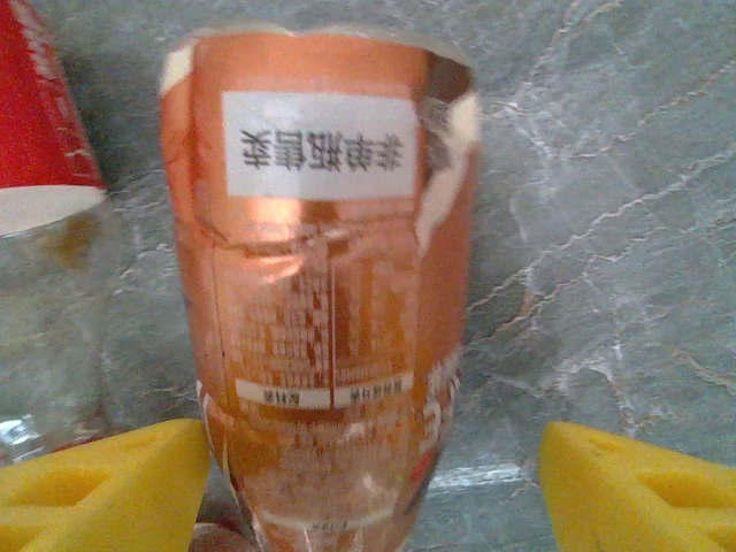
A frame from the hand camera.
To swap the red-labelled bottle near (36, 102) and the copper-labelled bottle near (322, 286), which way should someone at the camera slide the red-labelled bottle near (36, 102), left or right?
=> right
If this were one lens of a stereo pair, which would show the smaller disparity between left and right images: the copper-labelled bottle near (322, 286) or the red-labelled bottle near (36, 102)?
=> the red-labelled bottle
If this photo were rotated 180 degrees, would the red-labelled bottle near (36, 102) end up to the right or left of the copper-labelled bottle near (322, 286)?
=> right
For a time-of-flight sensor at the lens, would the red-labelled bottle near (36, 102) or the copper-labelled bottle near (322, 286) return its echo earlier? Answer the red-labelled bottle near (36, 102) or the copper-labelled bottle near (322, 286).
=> the copper-labelled bottle
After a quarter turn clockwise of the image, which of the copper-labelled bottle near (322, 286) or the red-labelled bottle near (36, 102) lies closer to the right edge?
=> the red-labelled bottle
